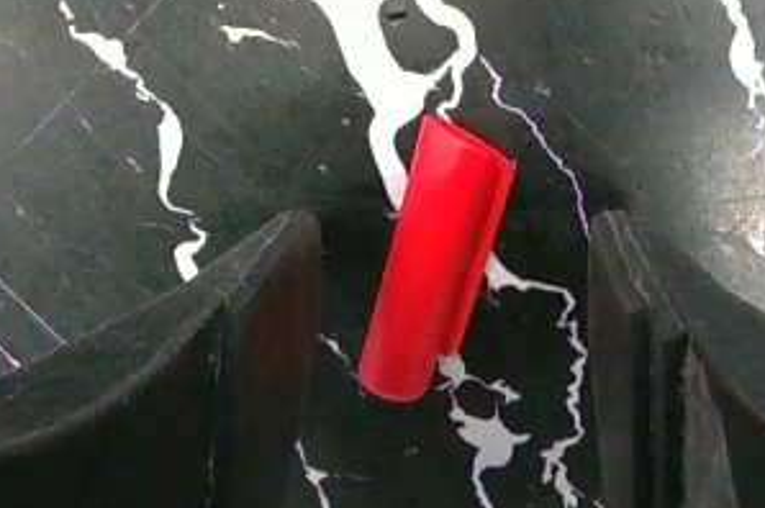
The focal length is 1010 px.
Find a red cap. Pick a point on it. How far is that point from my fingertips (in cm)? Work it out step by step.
Where the fingertips would meet: at (452, 231), depth: about 14.9 cm
Red cap: at (450, 211), depth: about 14.4 cm
Ahead = object depth - fingertip depth = 14.4 - 14.9 = -0.5 cm
Right of the fingertips: about 0.0 cm
Down from the fingertips: about -0.3 cm
Straight-line distance = sqrt(ahead^2 + right^2 + down^2) = sqrt((-0.5)^2 + 0.0^2 + (-0.3)^2) = 0.6 cm
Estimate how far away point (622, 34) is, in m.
0.15
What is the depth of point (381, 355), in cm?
14.7
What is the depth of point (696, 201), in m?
0.15
